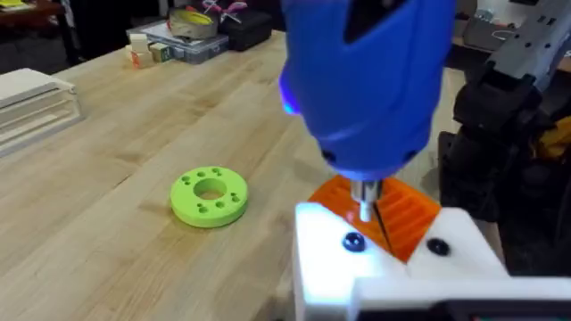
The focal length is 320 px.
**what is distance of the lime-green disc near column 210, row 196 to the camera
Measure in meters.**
0.388 m.

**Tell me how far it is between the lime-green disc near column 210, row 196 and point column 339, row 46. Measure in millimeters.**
333 mm.

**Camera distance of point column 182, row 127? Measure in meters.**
0.503 m.

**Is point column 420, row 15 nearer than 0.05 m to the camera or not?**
No.

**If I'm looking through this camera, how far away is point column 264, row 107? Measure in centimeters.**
58.3 cm.

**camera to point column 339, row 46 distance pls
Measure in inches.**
3.1 in.

